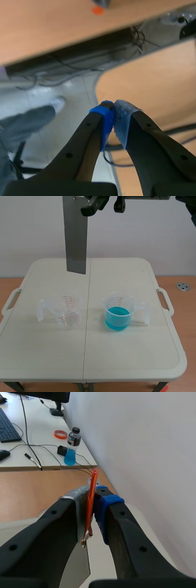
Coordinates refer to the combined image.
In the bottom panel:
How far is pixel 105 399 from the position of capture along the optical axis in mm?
1004

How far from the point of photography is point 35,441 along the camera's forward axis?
44.59 inches

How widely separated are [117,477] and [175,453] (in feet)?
1.316

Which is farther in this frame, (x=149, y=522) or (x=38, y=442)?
(x=38, y=442)

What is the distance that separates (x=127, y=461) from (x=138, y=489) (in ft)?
0.512

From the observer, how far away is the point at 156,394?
27.11 inches

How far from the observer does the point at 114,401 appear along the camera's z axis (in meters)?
0.939

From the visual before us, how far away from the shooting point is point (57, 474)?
991 millimetres

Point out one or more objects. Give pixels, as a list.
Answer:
- thin orange handle (93, 486)

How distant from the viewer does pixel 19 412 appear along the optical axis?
132.1 cm

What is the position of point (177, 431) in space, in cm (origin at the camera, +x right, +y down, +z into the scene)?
(28.8, -21.1, 62.3)

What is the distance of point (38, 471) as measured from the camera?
96.5 cm

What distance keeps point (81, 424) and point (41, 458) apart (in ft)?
1.524

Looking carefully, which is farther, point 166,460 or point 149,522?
point 149,522

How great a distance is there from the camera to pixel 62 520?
91mm

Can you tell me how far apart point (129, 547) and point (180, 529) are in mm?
678

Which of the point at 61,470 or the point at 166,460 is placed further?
the point at 61,470

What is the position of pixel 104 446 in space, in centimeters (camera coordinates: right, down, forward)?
(4.0, -26.3, 107.5)
